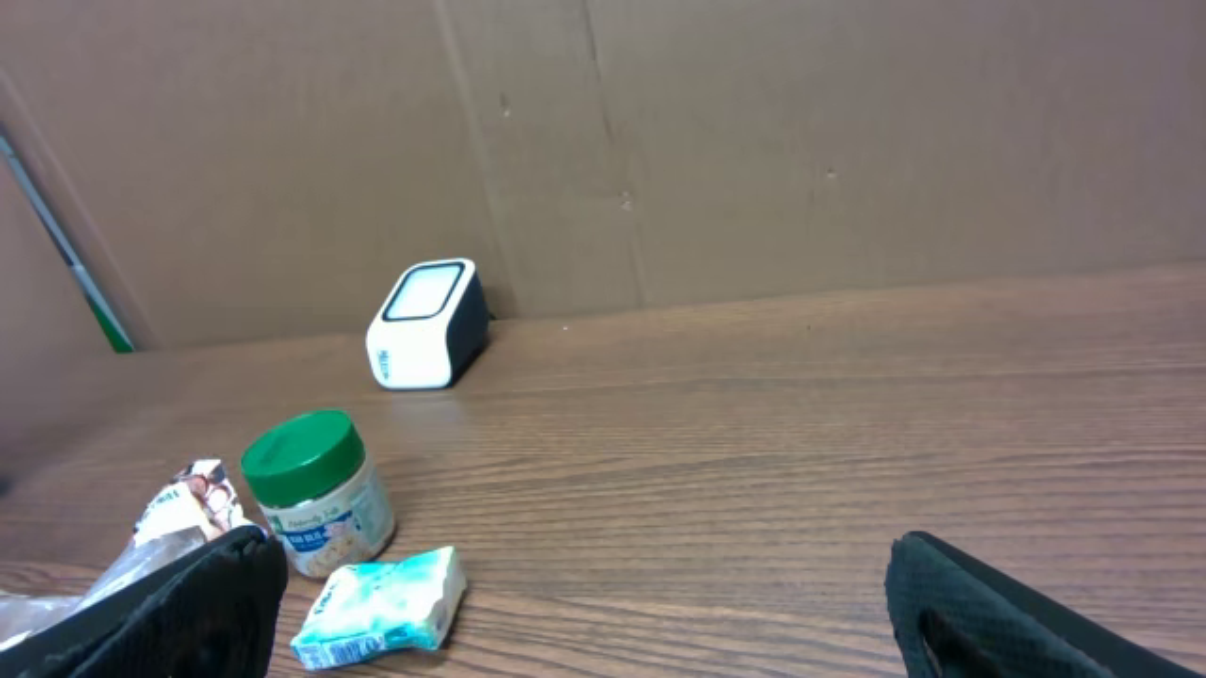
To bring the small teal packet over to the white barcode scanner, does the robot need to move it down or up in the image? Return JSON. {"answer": "up"}
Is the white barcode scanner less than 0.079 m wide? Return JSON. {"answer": false}
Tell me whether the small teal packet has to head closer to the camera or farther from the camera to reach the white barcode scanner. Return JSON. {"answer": "farther"}
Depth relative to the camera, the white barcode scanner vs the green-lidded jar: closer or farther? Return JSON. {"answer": "farther"}
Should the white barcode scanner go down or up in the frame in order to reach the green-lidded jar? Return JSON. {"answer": "down"}
